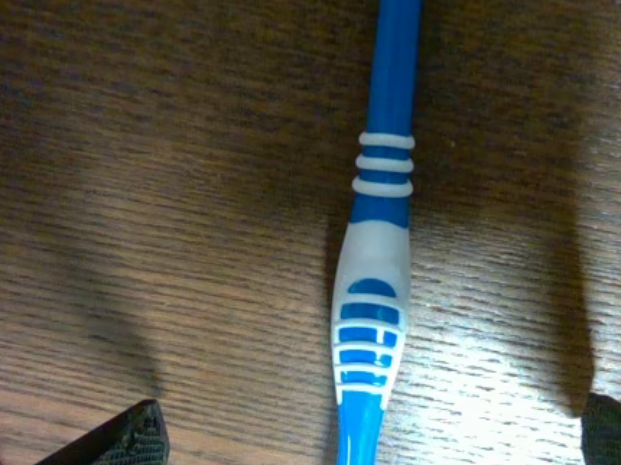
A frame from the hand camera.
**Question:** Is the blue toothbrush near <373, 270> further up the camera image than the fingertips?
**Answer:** Yes.

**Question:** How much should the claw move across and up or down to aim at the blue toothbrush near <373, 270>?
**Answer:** I'd say 2 mm to the right and 38 mm up.

